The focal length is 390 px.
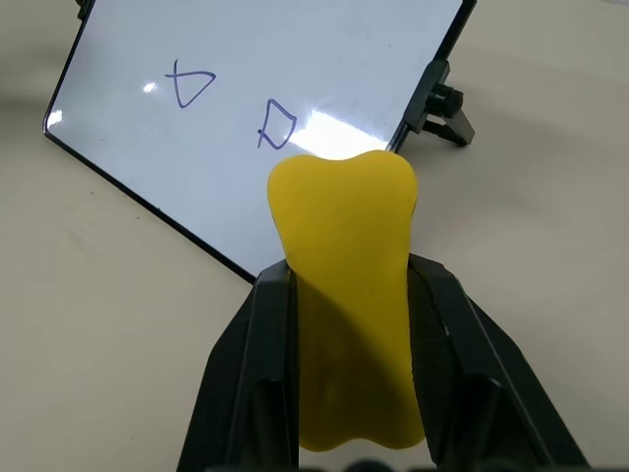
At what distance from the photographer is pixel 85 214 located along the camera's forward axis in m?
0.256

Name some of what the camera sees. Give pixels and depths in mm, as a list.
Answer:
- square [276,125]: 219 mm
- eraser [344,295]: 88 mm

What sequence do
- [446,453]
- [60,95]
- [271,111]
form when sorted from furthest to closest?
[60,95] → [271,111] → [446,453]

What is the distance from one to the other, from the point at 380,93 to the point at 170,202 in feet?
0.470

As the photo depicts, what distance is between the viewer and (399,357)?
3.50 inches

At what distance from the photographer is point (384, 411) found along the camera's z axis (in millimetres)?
89

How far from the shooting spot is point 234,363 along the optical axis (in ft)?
0.213

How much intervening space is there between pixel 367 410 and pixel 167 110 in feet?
0.757

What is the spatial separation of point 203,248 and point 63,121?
0.175 meters

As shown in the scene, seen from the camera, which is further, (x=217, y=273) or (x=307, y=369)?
(x=217, y=273)

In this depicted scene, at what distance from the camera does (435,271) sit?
0.085 meters

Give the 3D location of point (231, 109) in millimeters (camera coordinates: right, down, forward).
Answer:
(-47, -76, 232)

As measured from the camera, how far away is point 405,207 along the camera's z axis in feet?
0.292

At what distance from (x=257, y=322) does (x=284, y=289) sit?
1.1 centimetres

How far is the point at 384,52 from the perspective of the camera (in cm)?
19.6

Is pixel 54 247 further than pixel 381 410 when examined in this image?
Yes

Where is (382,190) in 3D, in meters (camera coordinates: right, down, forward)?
(0.017, -0.010, 0.089)

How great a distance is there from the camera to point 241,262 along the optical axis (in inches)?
8.70
